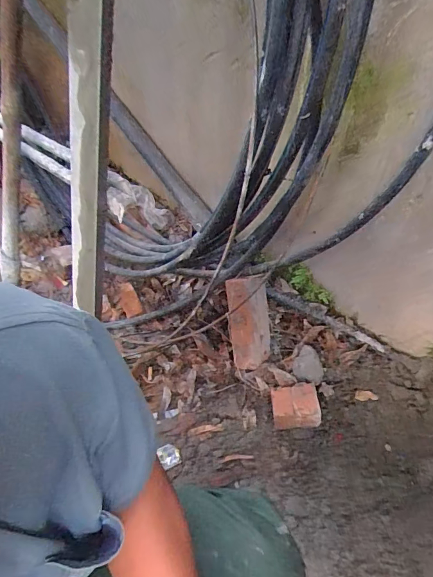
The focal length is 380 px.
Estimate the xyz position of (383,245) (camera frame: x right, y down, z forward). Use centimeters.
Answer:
(33.3, -8.5, 76.3)

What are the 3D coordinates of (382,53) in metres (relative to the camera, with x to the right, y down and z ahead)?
(0.246, -0.348, 0.567)

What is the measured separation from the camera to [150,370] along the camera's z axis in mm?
934

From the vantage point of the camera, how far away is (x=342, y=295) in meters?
0.937

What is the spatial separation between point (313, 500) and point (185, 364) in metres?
0.398

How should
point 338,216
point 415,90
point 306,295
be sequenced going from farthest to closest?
point 306,295, point 338,216, point 415,90

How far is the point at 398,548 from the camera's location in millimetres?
677

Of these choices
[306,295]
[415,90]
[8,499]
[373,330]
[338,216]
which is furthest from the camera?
[306,295]

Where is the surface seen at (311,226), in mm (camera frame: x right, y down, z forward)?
(216, -141, 870)

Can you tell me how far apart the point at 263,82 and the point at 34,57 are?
3.842 ft

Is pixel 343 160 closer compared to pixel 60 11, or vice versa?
pixel 343 160

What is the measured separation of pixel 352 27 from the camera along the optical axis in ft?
1.354

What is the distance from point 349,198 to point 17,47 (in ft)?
3.945

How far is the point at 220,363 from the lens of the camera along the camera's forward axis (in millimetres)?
900

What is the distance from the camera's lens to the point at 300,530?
711mm

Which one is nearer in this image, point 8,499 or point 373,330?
point 8,499

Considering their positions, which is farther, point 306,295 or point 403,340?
point 306,295

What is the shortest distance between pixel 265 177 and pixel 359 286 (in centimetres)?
42.0

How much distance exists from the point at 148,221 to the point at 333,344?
0.708 meters

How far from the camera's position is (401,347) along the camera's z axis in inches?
35.62

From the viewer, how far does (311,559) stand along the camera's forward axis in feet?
2.235

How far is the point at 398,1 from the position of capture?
1.665 ft

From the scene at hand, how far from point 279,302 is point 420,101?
21.69 inches
